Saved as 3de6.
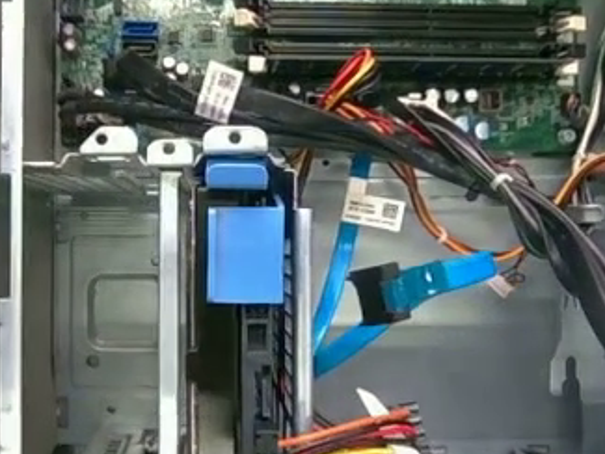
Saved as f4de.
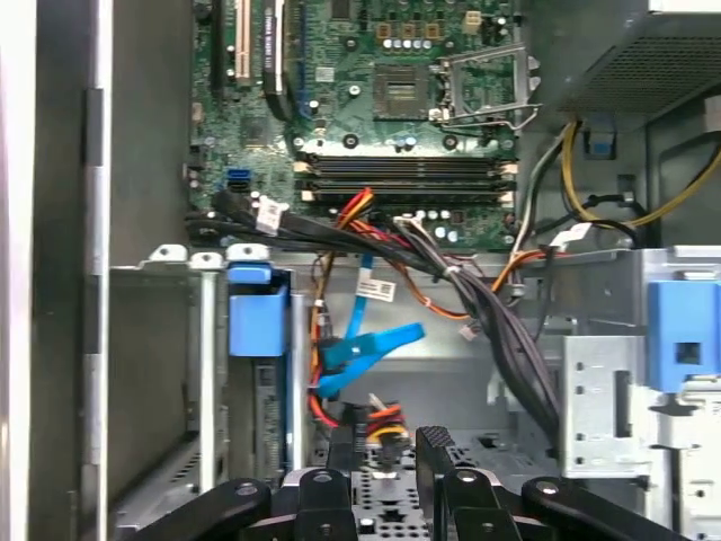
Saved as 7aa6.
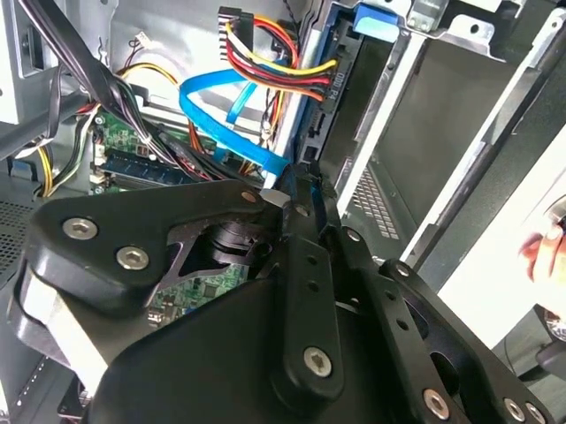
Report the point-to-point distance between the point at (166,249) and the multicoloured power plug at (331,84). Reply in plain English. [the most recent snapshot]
~3.9 inches
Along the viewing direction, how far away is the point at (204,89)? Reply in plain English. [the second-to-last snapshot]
13.2 inches from the camera.
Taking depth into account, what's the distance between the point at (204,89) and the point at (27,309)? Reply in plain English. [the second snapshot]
My estimate is 8.8 inches.
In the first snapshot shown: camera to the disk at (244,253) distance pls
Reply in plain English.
7.9 inches from the camera.
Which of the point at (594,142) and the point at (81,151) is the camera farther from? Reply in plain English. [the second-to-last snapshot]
The point at (594,142) is farther.
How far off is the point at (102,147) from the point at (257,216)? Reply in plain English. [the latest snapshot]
Just about 10.1 inches.
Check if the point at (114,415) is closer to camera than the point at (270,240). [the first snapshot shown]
no
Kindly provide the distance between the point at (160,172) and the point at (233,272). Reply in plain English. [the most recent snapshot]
Straight line: 5.7 inches.
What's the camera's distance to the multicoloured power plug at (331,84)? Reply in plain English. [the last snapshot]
Depth: 5.6 inches.
